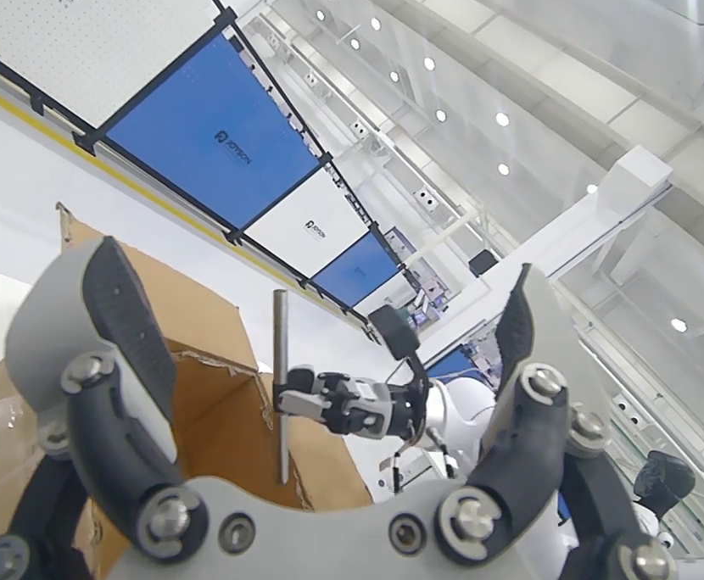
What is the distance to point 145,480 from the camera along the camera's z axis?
0.219ft

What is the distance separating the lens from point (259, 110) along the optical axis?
8.783 ft

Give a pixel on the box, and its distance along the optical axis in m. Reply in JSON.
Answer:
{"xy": [212, 344], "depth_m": 0.538}

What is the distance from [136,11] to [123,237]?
1.17m

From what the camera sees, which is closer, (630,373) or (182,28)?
(182,28)

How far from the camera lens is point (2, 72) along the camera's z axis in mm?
1689

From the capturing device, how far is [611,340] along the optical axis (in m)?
6.67

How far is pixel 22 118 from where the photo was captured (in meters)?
1.79

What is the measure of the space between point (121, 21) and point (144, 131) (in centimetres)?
65.6

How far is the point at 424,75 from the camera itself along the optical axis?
253.57 inches

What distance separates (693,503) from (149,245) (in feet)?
25.15

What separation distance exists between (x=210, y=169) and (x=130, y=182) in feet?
2.00

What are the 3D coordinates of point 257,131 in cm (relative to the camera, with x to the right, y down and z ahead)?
(-68.1, -114.8, 280.3)

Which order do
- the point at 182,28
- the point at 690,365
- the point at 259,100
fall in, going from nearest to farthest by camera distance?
the point at 182,28, the point at 259,100, the point at 690,365

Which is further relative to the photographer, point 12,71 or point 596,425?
point 12,71

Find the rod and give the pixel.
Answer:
(280, 385)

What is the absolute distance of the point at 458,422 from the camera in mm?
475

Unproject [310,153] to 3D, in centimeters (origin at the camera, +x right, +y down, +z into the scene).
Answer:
(-34.0, -112.8, 325.5)

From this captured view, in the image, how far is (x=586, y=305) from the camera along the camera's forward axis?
22.348 ft
